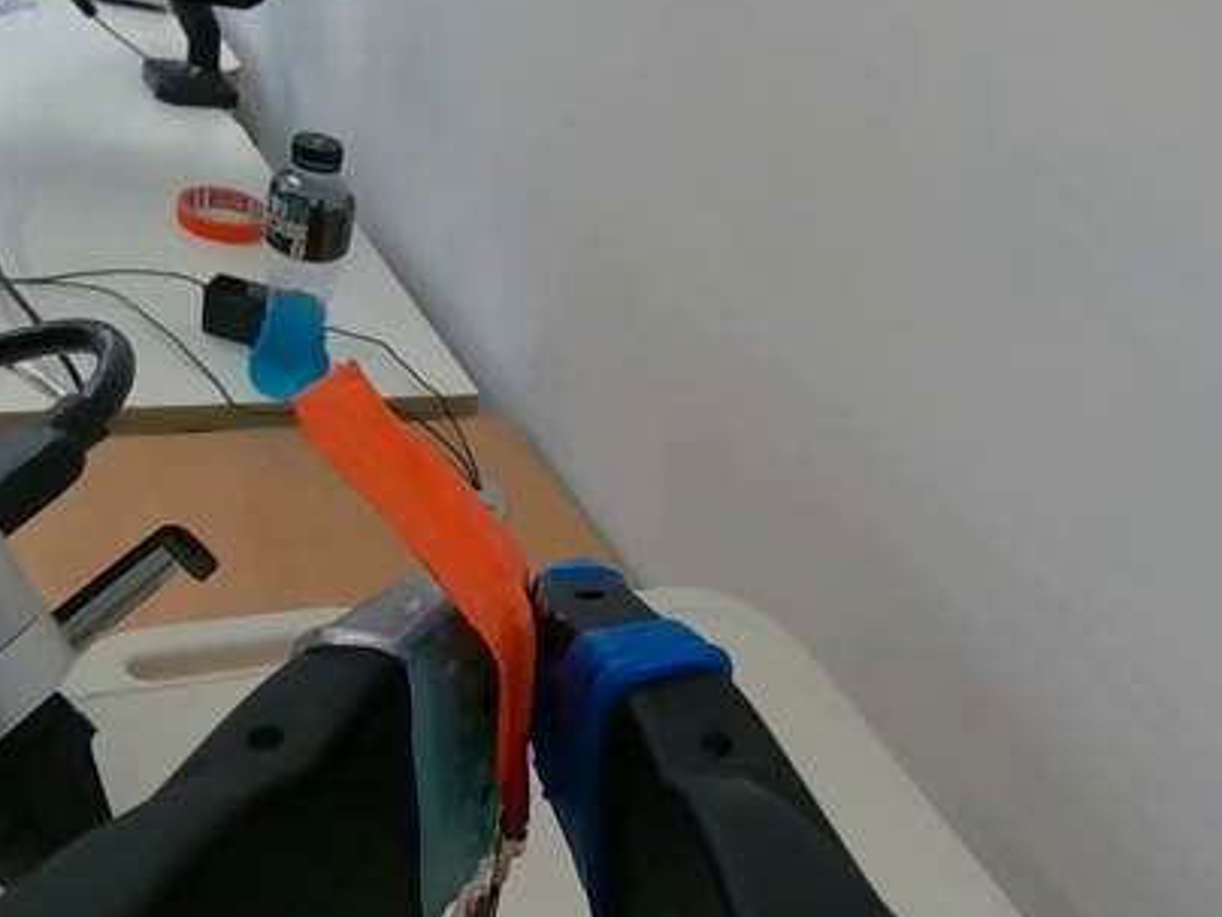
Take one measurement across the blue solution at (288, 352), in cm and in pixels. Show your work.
Physical size ≈ 8.9 cm
Endpoints: (288, 292), (288, 397)
Size in pixels = 397 - 292 = 105 px
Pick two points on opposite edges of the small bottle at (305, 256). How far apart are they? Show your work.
Physical size ≈ 22.1 cm
Endpoints: (290, 397), (319, 135)
Size in pixels = √((319 - 290)² + (397 - 135)²) = 264 px
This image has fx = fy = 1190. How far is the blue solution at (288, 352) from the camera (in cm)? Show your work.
Distance = focal length · physical size / size in pixels = 1190 · 8.9 / 105 = 100.9 cm
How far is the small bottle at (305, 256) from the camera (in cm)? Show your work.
Distance = focal length · physical size / size in pixels = 1190 · 22.1 / 264 = 99.6 cm
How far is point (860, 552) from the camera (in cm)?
76.7
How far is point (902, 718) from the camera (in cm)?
75.5
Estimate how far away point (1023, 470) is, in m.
0.66
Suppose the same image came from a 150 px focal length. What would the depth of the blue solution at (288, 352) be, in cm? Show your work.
Distance = focal length · physical size / size in pixels = 150 · 8.9 / 105 = 12.7 cm
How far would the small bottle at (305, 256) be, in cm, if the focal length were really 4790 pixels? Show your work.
Distance = focal length · physical size / size in pixels = 4790 · 22.1 / 264 = 401.0 cm
